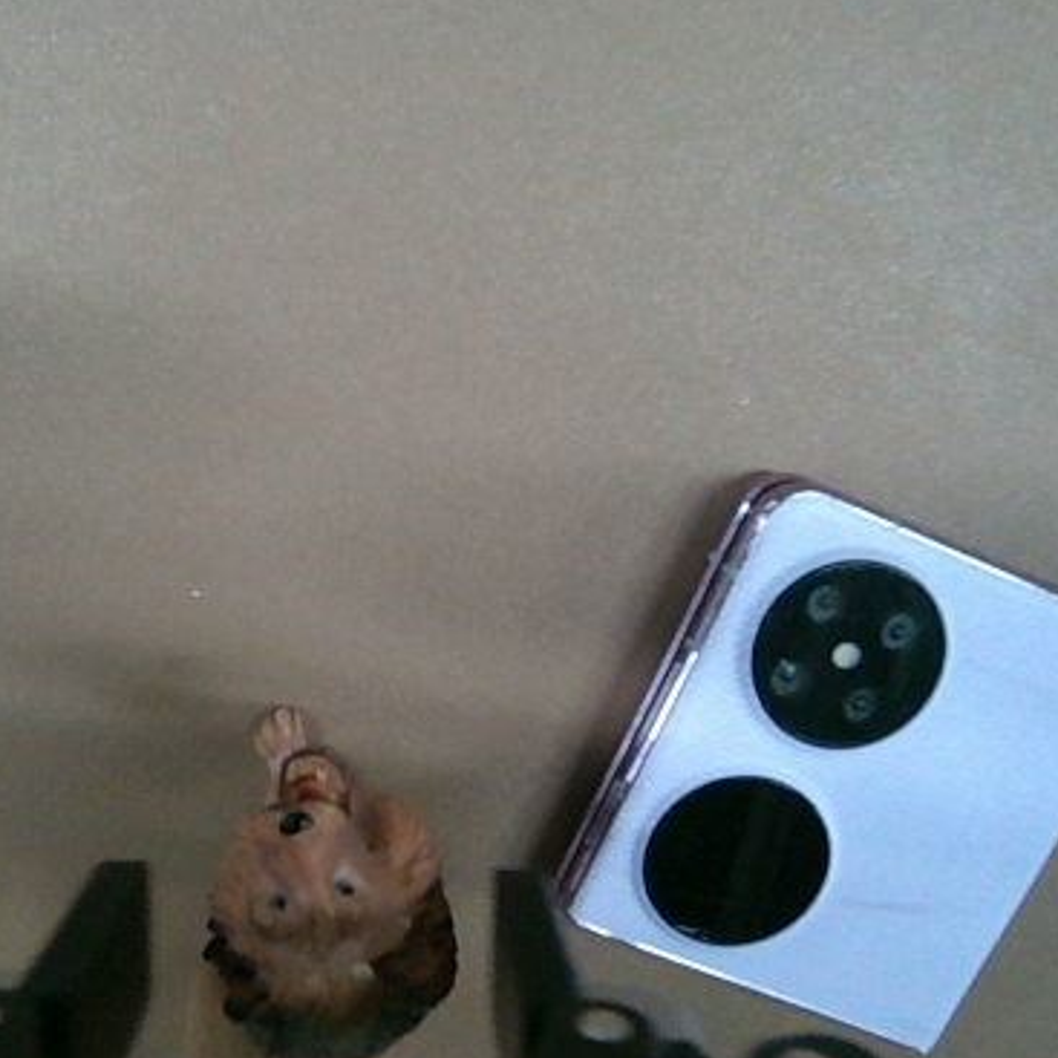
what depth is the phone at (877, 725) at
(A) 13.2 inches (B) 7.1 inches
B
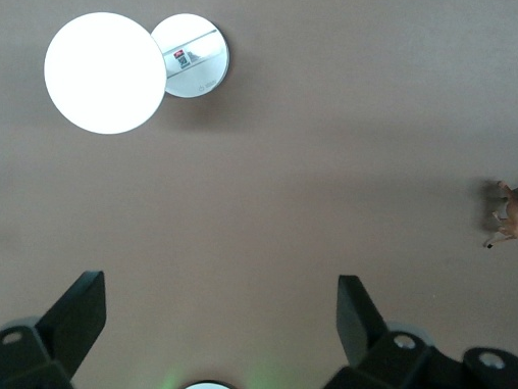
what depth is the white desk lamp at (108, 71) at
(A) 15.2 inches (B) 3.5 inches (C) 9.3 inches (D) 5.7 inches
A
